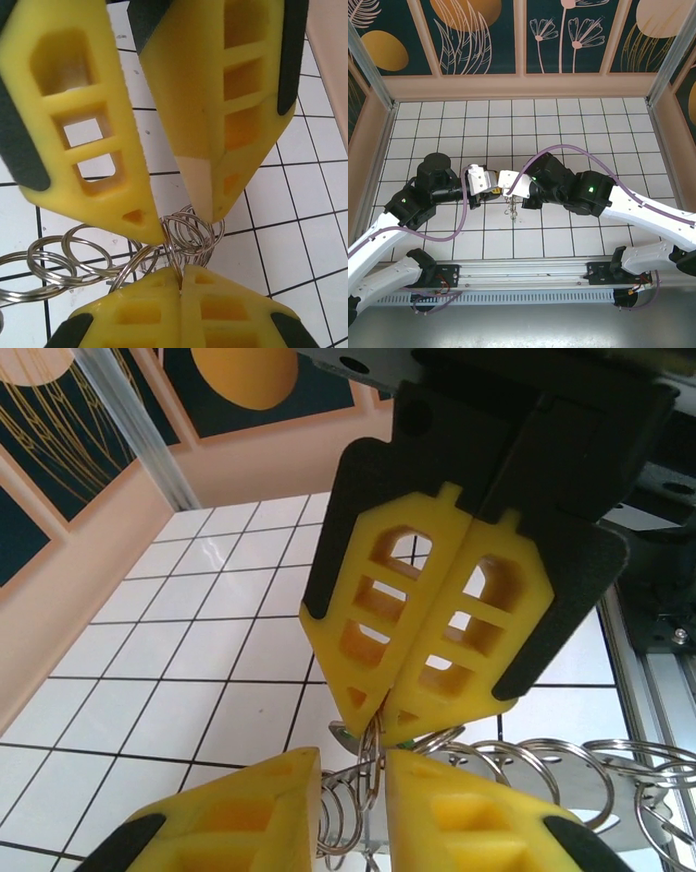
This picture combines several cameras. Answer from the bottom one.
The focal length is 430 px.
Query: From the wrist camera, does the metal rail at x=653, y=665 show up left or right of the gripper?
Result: right
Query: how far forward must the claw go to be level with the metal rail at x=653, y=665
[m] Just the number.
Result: 0.252
